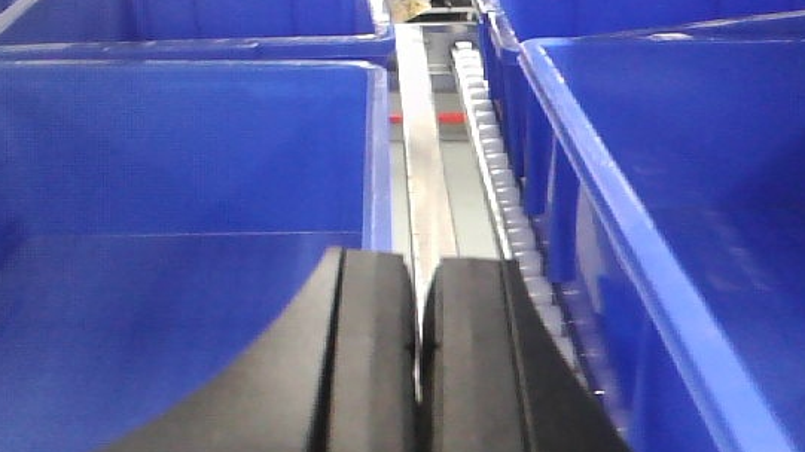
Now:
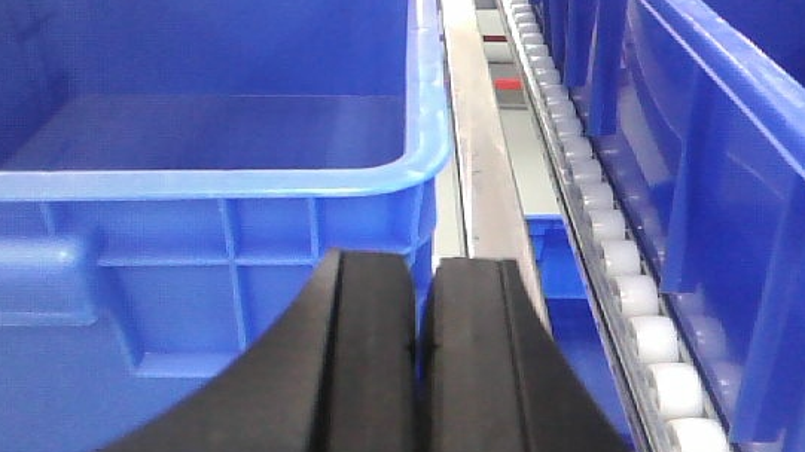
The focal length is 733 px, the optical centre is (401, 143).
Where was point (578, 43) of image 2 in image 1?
[536, 175]
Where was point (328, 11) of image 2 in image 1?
[285, 153]
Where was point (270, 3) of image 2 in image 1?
[226, 148]
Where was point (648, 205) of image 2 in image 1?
[607, 374]
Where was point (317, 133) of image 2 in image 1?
[276, 283]
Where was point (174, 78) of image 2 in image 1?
[129, 219]
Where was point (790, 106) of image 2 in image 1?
[737, 411]
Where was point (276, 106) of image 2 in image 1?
[234, 247]
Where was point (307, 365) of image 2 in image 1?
on the gripper
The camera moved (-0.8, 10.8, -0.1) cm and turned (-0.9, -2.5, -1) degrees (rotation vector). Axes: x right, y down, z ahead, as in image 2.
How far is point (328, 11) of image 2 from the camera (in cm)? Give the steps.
In image 1: (285, 153)
Lens distortion: small
With the camera's turn undone = (285, 153) rotated by (0.9, 2.5, 1) degrees = (318, 140)
Disparity in y = 140 - 11 = 129 px
Pixels from centre = 140 - 143 = -3 px
Depth = (focal length * move down - pixels from centre * move ahead) / disparity = (733 * 10.8 - (-3) * (-0.1)) / 129 = (7916.4 - 0.3) / 129 = 7916.1 / 129 = 61.4 cm
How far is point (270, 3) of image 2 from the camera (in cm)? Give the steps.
In image 1: (226, 148)
Lens distortion: small
With the camera's turn undone = (226, 148) rotated by (0.9, 2.5, 1) degrees = (260, 134)
Disparity in y = 134 - 3 = 131 px
Pixels from centre = 134 - 143 = -9 px
Depth = (focal length * move down - pixels from centre * move ahead) / disparity = (733 * 10.8 - (-9) * (-0.1)) / 131 = (7916.4 - 0.9) / 131 = 7915.5 / 131 = 60.4 cm
